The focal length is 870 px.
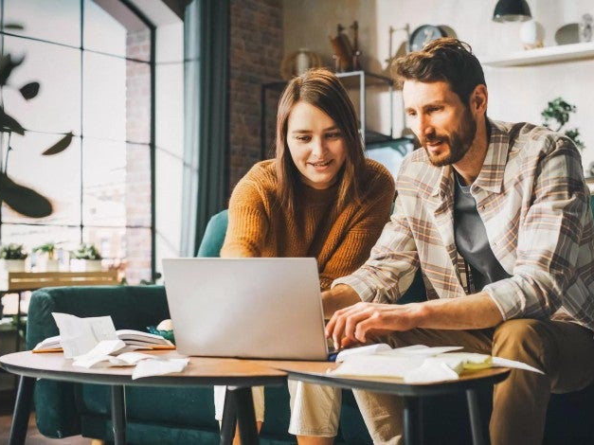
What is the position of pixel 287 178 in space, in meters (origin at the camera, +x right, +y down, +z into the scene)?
(-0.03, -0.12, 2.30)

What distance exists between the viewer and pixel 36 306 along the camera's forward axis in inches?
101

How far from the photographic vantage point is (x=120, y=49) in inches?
222

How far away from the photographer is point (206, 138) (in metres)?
5.41

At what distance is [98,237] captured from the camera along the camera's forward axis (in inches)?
211

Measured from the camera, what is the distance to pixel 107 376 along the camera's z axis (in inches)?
53.0

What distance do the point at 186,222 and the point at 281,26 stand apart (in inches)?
74.1

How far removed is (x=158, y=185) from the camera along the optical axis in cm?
561

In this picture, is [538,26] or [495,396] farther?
[538,26]

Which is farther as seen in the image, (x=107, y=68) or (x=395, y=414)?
(x=107, y=68)

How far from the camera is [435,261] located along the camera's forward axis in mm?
1985

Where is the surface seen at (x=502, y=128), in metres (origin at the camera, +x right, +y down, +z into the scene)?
(0.45, -0.21, 1.89)

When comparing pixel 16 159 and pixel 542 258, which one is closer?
pixel 542 258

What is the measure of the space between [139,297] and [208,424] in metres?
0.49

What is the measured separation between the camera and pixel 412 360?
4.14ft

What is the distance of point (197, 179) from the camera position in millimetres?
5341

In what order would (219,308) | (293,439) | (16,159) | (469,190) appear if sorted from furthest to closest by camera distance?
1. (16,159)
2. (293,439)
3. (469,190)
4. (219,308)

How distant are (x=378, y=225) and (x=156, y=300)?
2.89 ft

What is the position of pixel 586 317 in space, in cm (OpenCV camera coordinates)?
(58, 19, 174)

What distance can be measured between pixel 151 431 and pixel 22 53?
7.69 ft

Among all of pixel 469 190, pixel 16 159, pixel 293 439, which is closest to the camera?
pixel 469 190

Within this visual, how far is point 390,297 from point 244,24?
14.4 ft

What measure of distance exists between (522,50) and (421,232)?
3768 millimetres
